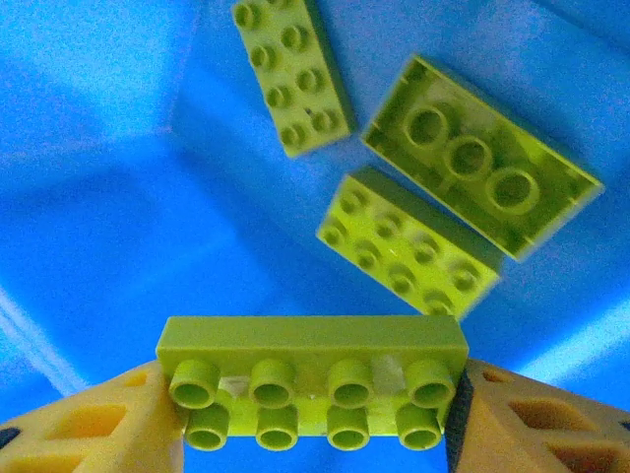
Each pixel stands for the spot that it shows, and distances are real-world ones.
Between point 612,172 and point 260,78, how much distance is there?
12.8 cm

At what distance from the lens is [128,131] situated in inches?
7.38

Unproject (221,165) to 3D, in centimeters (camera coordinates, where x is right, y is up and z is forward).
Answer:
(-4.6, 3.8, 20.0)

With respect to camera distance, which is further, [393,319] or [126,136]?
[126,136]

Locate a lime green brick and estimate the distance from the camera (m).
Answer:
[313,340], 0.079 m

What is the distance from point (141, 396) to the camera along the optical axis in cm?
7.3

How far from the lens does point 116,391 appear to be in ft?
0.247

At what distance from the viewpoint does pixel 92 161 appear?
0.169m

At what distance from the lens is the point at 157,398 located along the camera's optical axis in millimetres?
72

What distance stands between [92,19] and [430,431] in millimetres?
171

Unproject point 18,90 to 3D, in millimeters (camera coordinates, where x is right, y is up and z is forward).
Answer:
(-104, 52, 136)

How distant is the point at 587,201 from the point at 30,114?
0.200 meters

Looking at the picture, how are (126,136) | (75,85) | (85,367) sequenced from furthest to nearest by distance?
(126,136) → (75,85) → (85,367)

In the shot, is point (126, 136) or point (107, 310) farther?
point (126, 136)

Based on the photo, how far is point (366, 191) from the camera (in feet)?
0.468

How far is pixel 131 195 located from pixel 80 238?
0.106 feet

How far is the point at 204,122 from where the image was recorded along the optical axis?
0.195 metres

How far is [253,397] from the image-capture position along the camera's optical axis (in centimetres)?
7.7
